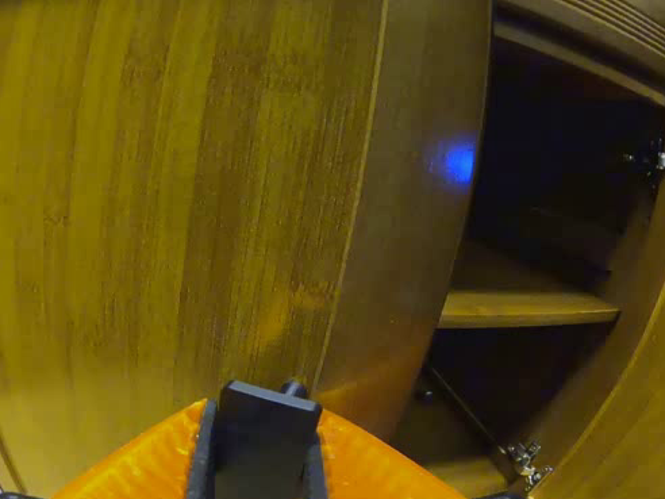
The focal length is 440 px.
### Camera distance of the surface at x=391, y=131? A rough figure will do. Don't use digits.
one hundred twenty-four millimetres

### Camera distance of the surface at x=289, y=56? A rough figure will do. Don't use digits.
one hundred twenty-three millimetres

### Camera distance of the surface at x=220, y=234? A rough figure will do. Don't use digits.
one hundred forty-five millimetres

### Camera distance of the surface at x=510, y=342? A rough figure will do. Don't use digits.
five hundred eleven millimetres

